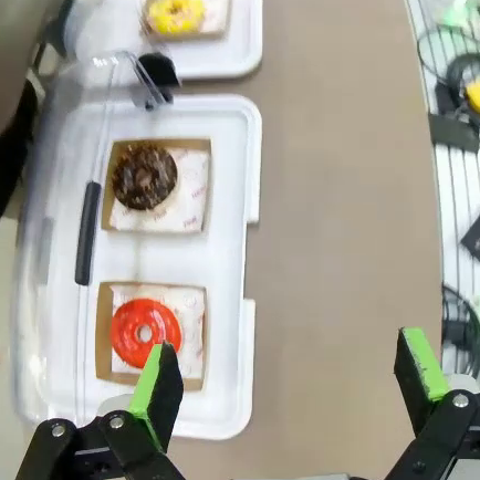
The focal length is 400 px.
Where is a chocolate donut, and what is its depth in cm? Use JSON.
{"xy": [146, 170], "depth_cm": 51.6}
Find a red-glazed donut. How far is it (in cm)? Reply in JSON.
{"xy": [136, 314], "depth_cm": 47.8}
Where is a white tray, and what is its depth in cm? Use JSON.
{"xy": [58, 385], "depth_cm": 48.7}
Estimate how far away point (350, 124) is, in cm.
54.6
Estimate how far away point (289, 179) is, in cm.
53.3
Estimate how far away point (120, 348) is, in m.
0.468
